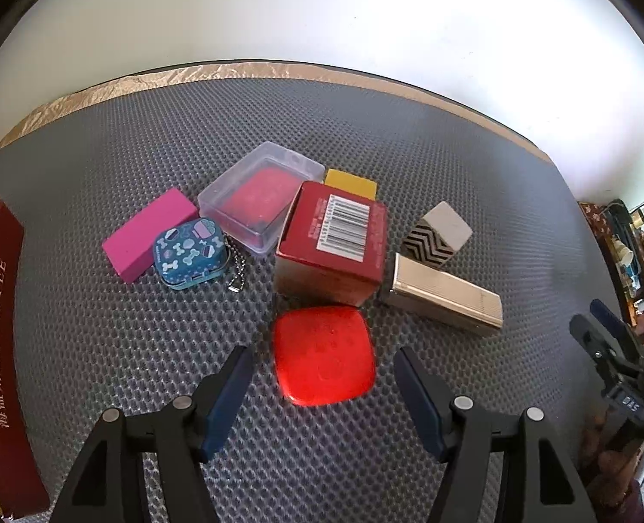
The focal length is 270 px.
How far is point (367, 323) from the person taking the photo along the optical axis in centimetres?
14.9

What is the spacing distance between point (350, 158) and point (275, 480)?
249 mm

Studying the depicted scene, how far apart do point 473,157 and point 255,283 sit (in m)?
0.316

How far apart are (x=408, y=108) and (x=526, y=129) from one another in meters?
0.233

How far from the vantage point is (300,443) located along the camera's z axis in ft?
0.359

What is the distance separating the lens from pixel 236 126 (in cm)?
23.2

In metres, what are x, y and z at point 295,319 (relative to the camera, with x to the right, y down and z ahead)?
(-0.012, 0.026, 0.118)

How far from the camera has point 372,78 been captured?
0.337 m

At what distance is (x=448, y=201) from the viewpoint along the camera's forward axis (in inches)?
8.90

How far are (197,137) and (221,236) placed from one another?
14.5 centimetres

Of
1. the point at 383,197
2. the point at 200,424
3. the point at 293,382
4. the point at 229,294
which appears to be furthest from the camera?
the point at 383,197

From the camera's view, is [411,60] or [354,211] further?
[411,60]

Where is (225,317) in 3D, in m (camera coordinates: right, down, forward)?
(-0.053, 0.030, 0.136)

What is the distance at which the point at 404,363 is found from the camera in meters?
0.095

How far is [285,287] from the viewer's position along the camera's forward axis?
137mm

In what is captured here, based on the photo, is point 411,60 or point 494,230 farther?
point 411,60

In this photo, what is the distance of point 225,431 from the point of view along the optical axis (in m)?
0.069

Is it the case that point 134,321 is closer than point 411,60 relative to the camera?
Yes

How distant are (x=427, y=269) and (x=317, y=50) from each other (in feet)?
1.227

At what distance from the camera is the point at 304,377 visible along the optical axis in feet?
0.343

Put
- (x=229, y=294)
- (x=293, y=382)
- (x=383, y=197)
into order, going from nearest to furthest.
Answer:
(x=293, y=382), (x=229, y=294), (x=383, y=197)

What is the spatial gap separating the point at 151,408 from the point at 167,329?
4.6 cm

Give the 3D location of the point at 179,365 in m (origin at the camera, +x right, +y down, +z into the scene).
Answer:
(-0.076, 0.054, 0.117)
